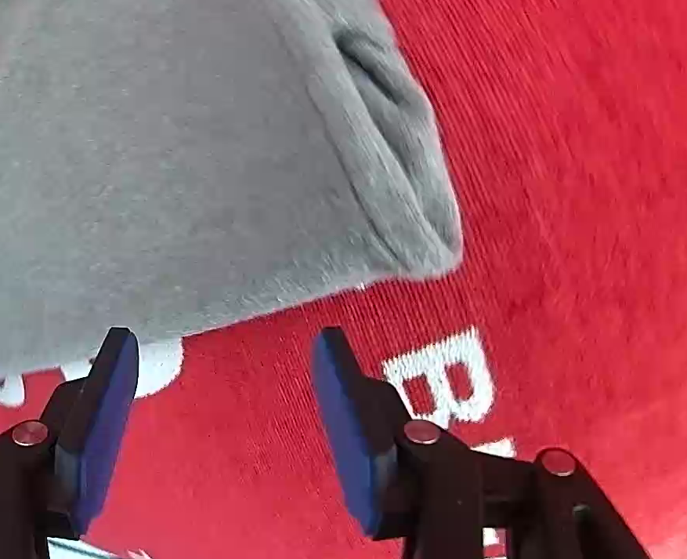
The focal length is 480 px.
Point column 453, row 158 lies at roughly 12.6 cm from the camera.
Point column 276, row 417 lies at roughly 16.0 cm from the camera.
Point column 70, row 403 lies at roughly 8.2 cm from the camera.
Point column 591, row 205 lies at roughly 11.1 cm from the camera.
